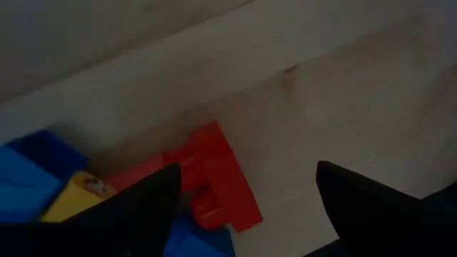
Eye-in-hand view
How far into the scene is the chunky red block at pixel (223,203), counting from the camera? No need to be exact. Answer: I'd estimate 14 cm.
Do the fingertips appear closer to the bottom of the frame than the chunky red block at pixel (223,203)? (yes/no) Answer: No.
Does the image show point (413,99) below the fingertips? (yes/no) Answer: No.
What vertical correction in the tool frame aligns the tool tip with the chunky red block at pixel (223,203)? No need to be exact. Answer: Looks like 3 cm down.
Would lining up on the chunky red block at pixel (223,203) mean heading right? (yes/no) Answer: no
